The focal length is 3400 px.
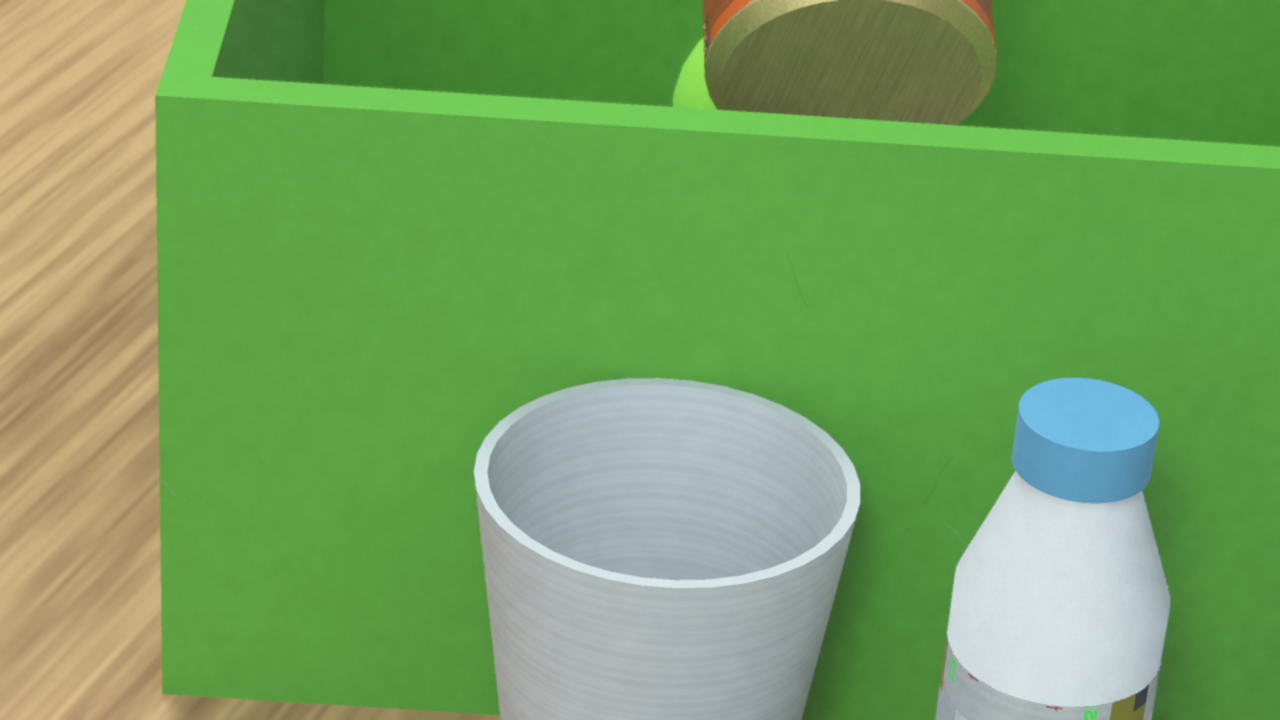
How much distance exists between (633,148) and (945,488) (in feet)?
0.392

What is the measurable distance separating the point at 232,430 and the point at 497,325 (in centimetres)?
7.2

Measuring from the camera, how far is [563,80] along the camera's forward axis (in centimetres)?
109.6

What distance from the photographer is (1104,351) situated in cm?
80.9

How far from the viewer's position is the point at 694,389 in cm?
81.2

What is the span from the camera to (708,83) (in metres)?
0.864

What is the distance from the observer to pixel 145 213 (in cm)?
108.5

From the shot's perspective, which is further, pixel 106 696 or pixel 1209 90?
pixel 1209 90

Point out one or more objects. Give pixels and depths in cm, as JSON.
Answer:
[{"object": "bottle", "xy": [1063, 569], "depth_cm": 72.6}]

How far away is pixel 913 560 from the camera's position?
841 mm

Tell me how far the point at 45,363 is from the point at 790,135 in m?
0.308

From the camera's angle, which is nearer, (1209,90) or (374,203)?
(374,203)

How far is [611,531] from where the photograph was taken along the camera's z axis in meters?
0.825

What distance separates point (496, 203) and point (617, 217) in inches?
1.12

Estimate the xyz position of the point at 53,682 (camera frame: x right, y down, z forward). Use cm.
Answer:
(-15.0, 8.2, 86.8)

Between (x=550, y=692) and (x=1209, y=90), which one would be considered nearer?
(x=550, y=692)

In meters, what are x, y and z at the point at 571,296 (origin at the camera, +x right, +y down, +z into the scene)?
(-0.016, -0.015, 0.805)

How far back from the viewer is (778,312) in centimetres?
80.6
